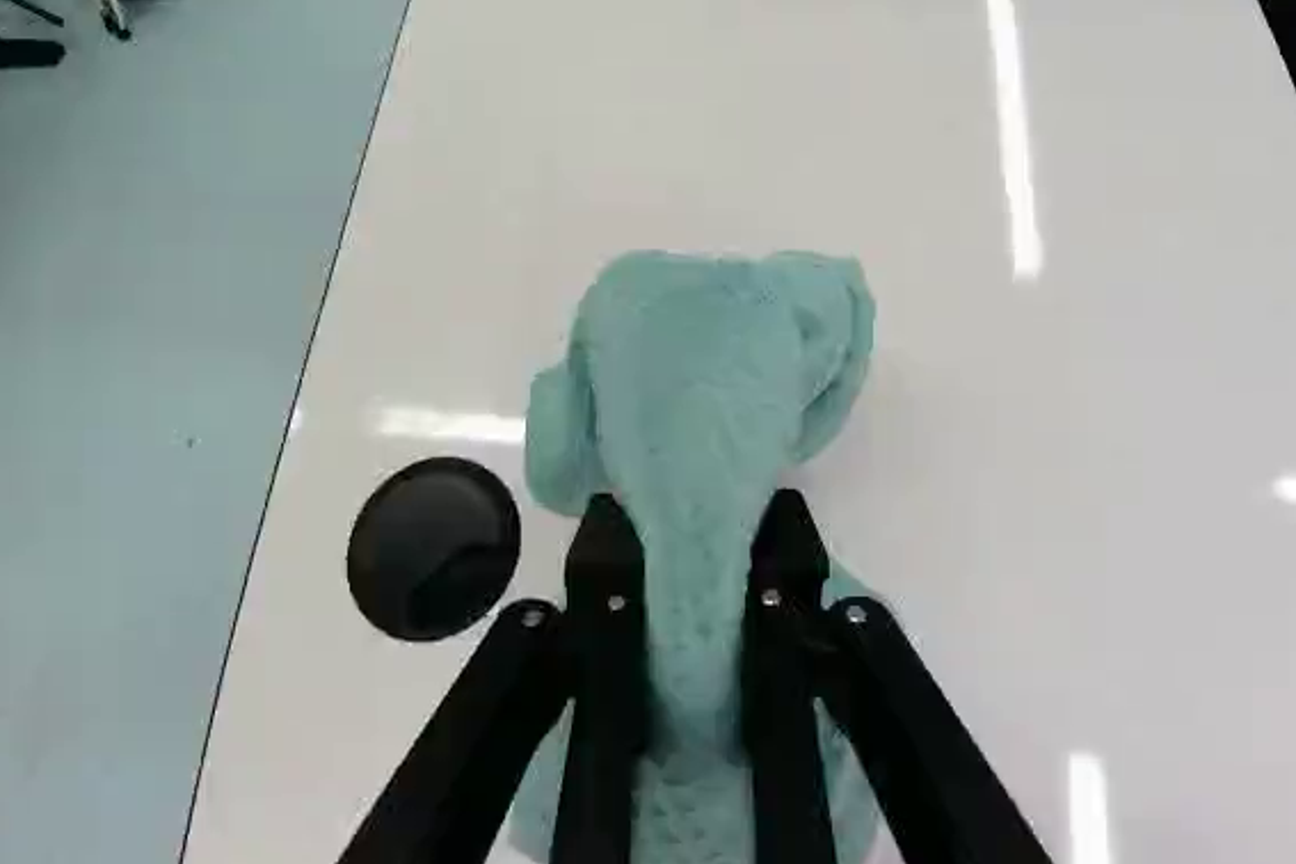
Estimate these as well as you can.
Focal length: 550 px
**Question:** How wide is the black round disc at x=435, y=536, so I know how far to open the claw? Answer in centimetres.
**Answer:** About 8.7 centimetres

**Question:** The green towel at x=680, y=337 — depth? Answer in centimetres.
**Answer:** About 14.7 centimetres

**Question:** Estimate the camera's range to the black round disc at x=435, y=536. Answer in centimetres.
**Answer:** About 27.7 centimetres

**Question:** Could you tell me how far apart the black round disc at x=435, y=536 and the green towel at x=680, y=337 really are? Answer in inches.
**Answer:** About 8.0 inches

